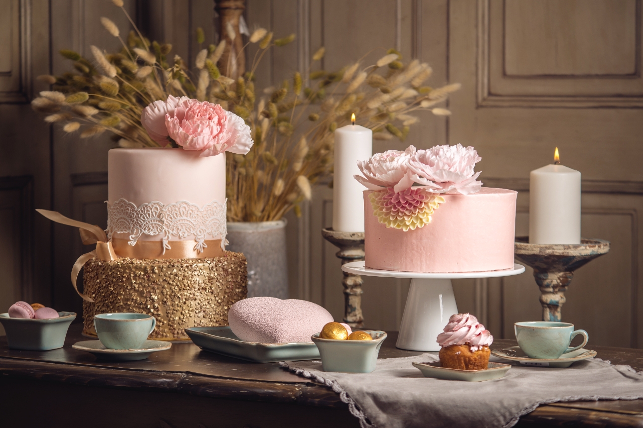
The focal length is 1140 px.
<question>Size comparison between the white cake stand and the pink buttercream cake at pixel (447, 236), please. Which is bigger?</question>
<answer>white cake stand</answer>
